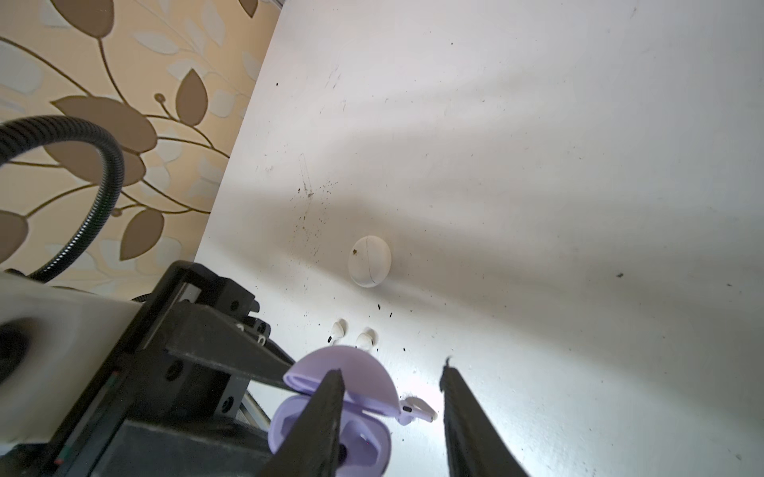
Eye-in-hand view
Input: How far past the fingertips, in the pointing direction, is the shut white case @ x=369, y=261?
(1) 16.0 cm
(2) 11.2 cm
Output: 1
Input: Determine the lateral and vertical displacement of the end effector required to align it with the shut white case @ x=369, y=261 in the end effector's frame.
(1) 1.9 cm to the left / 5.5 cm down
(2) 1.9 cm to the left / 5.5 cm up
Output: 1
